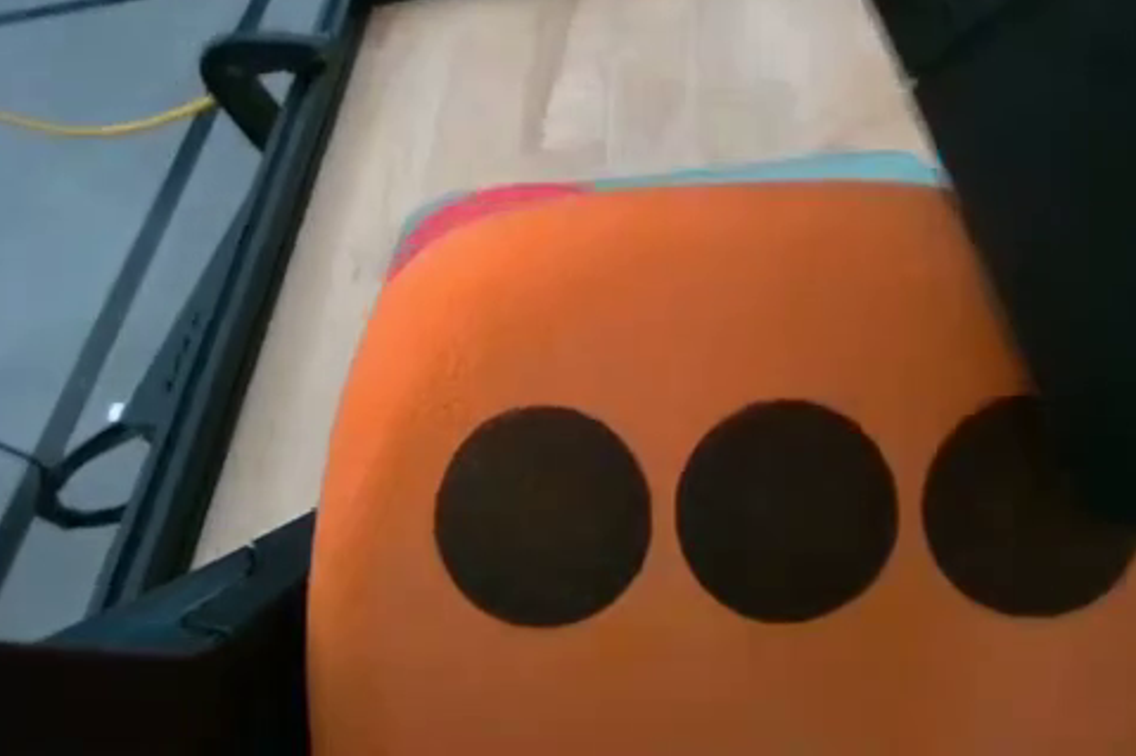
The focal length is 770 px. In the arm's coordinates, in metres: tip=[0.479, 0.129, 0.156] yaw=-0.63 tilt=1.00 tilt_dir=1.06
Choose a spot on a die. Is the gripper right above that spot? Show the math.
Die: at (790, 472)
Where the gripper would land: (748, 472)
Error right in the picture ≈ 0.007 m
Error up in the picture ≈ -0.022 m
Picture right, in the arm's axes = (cos(yaw), sin(yaw)) = (cos(-0.63), sin(-0.63)) = (0.808, -0.589)
Picture up, in the arm's axes = (-sin(yaw), cos(yaw)) = (0.589, 0.808)
Move = error right × picture right + error up × picture up = 0.007 × (0.808, -0.589) + (-0.022) × (0.589, 0.808) = (-0.007, -0.022) m
Target = tip + move = (0.479, 0.129) + (-0.007, -0.022) = (0.472, 0.107) m
Length of the move = √((-0.007)² + (-0.022)²) = 0.023 m
Lined up (within 0.02 m)? 0.023 ≥ 0.02, so no
